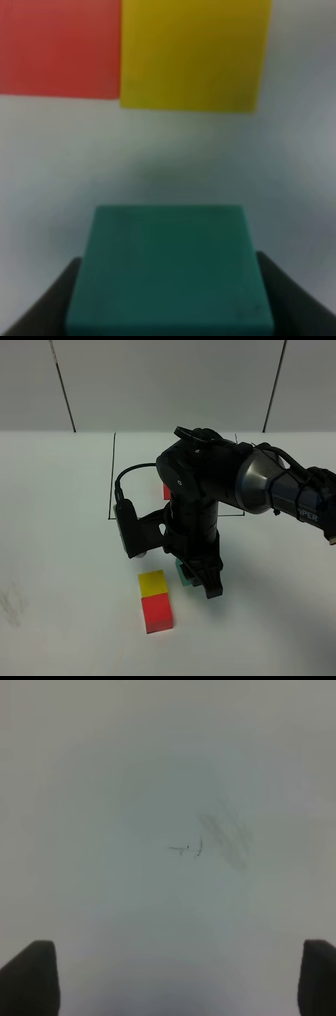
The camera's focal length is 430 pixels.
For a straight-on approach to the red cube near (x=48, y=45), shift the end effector 1.2 inches left and 2.3 inches up.
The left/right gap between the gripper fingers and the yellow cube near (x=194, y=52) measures 0.4 inches right.
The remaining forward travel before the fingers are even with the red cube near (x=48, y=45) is 1.1 inches.
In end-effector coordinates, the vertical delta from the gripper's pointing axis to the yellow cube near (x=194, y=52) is 2.3 inches up.
